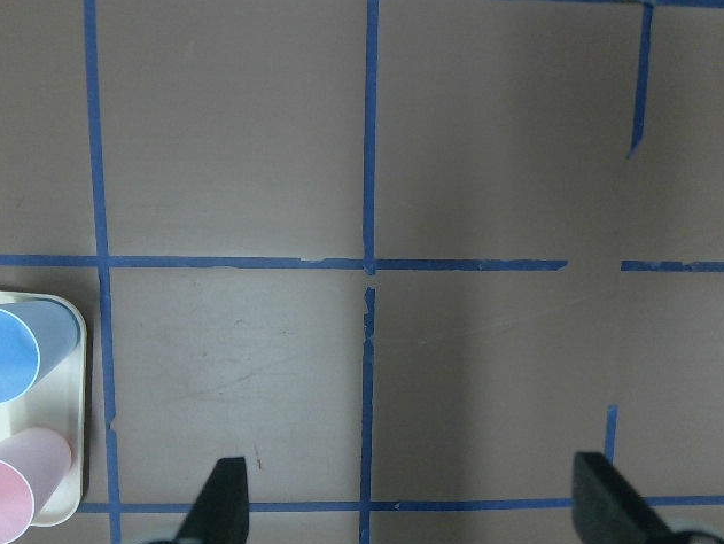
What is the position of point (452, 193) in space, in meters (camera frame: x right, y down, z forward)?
(0.083, -0.072, 0.485)

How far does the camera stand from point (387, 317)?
1.632 ft

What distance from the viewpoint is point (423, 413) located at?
0.510m

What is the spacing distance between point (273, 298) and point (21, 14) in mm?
323

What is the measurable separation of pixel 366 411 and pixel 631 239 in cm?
29.8

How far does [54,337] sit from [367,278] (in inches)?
10.44

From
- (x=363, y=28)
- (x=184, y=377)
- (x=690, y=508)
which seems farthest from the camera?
(x=690, y=508)

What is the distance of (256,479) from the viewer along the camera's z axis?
0.512 metres

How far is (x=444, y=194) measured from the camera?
19.09 inches

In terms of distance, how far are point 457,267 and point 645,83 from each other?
9.34 inches

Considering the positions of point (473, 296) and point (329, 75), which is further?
point (473, 296)

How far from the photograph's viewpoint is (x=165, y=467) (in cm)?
50.8

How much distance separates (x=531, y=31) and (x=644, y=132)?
13.8 centimetres

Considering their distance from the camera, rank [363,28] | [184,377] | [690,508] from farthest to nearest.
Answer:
[690,508], [184,377], [363,28]

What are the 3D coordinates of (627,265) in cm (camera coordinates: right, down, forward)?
(25.0, -0.6, 50.0)

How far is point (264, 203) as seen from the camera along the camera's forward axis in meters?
0.480

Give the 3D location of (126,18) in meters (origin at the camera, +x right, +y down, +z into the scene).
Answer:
(-0.201, -0.216, 0.456)

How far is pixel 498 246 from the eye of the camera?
49.3 centimetres

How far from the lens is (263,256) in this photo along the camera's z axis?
48.6 cm

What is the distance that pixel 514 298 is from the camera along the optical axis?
0.500 meters

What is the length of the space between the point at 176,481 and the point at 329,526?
0.155 meters

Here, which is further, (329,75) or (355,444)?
(355,444)
